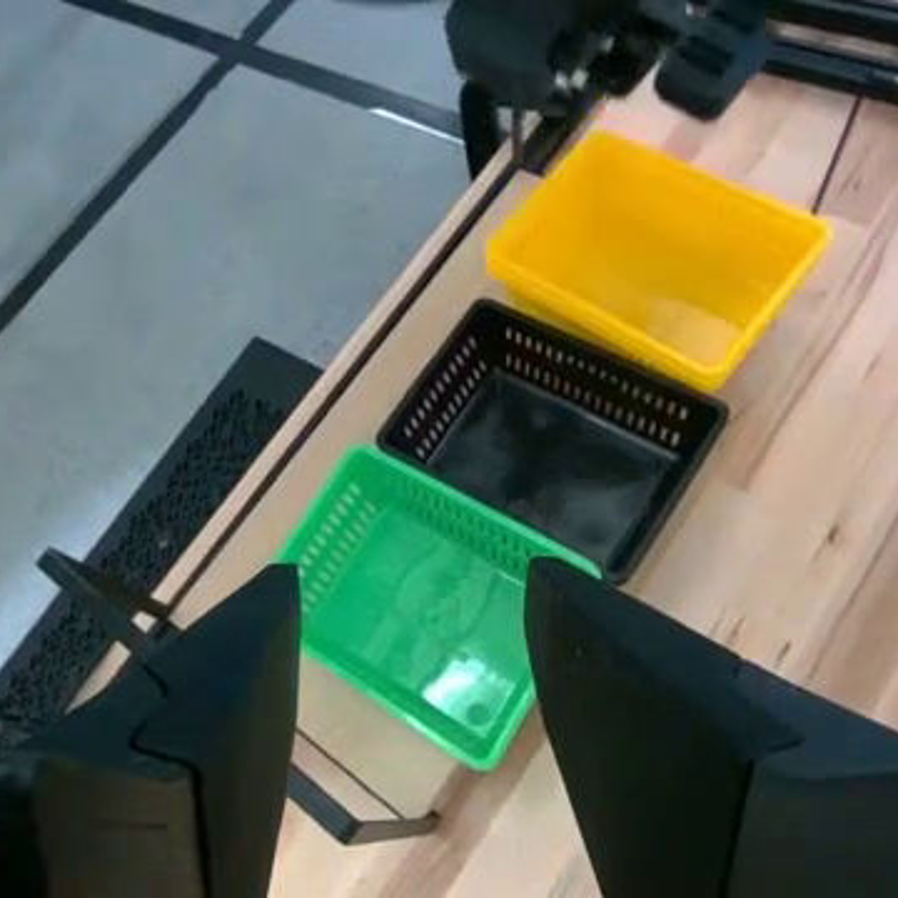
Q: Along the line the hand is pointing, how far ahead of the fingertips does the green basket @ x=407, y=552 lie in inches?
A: The green basket @ x=407, y=552 is 13.2in ahead.
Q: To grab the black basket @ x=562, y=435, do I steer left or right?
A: Right!
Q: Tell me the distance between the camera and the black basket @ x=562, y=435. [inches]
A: It's about 19.5in away.
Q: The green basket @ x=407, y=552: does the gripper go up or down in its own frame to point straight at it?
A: Move down.
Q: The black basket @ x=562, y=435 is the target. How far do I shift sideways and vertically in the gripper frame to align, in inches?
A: Shift 5.0in to the right and 4.0in down.
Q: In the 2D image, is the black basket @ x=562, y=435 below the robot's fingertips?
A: No.
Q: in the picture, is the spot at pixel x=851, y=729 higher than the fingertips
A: No.
